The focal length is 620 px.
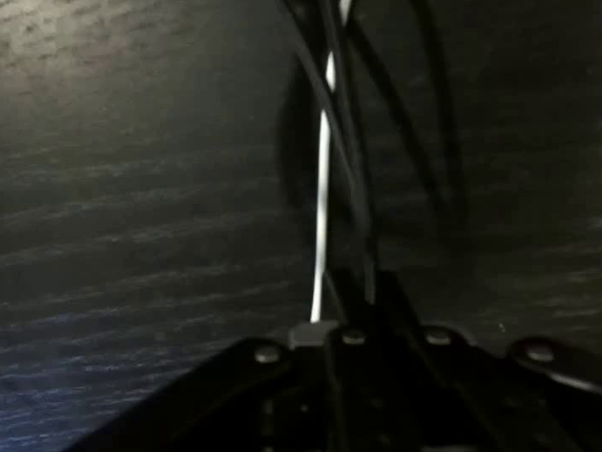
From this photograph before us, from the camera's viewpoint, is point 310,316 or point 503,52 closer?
point 503,52

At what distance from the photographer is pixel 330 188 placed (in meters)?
0.206

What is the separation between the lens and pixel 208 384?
0.109 meters

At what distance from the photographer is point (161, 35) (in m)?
0.196

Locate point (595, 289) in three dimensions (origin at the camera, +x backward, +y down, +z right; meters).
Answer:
(-0.209, 0.021, 0.095)

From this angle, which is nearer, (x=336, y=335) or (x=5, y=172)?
(x=336, y=335)

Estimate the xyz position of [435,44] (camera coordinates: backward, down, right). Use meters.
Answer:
(-0.193, -0.054, 0.040)

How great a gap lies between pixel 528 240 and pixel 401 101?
0.200ft

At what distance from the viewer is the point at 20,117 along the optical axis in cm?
20.5

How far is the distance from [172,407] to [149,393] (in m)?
0.138

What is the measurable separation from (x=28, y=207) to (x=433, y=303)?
0.476 ft

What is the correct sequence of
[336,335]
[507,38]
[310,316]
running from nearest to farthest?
[336,335] < [507,38] < [310,316]

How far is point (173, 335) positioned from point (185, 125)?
0.076m

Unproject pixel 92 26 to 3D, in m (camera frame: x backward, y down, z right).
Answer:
(-0.196, -0.064, -0.067)

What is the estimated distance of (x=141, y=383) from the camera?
23.0cm

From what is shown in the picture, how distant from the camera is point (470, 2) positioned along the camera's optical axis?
0.189 metres

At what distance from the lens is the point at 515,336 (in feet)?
0.707

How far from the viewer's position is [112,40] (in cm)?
19.7

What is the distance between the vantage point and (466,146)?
20.0 centimetres

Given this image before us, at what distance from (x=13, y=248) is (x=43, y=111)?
0.052 meters

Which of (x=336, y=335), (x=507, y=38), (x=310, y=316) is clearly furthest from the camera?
(x=310, y=316)

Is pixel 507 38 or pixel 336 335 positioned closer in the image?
pixel 336 335

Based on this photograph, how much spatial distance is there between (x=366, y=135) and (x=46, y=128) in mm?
107
